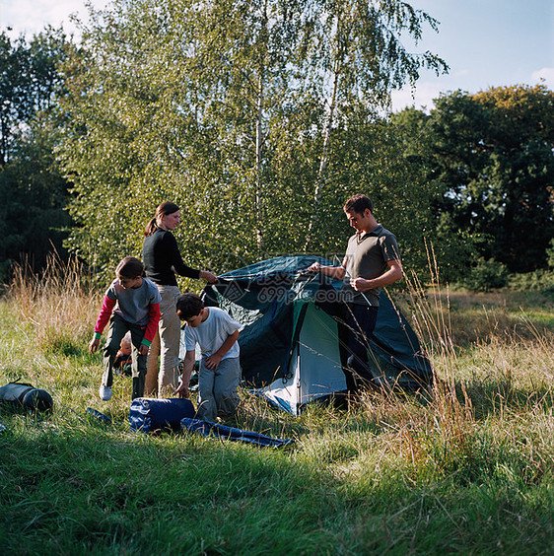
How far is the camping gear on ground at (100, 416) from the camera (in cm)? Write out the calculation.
Endpoints: (86, 409), (111, 422)
Actual size ~ 22.8 cm
Size in pixels = sqrt((111 - 86)**2 + (422 - 409)**2) = 28 px
Focal length ~ 490 px
Depth = focal length * actual size / size in pixels = 490 * 22.8 / 28 = 399.0 cm
